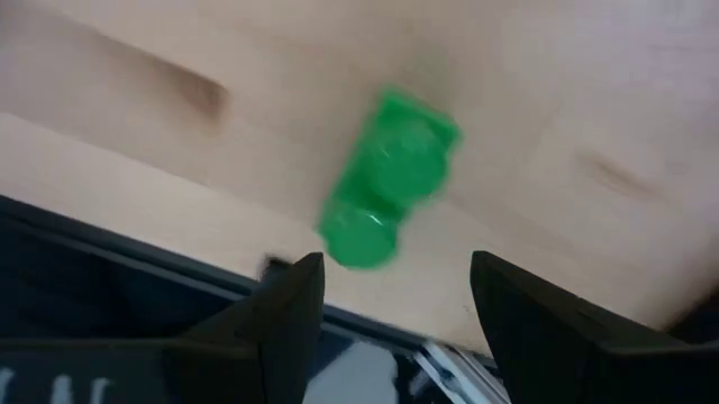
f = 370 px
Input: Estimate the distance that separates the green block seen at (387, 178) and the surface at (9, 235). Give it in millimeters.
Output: 200 millimetres
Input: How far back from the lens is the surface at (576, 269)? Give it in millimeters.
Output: 180 millimetres
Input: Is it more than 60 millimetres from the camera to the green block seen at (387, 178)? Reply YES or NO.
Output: YES
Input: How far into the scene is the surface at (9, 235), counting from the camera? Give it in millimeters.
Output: 185 millimetres
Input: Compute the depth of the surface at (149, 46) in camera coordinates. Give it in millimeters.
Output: 138 millimetres
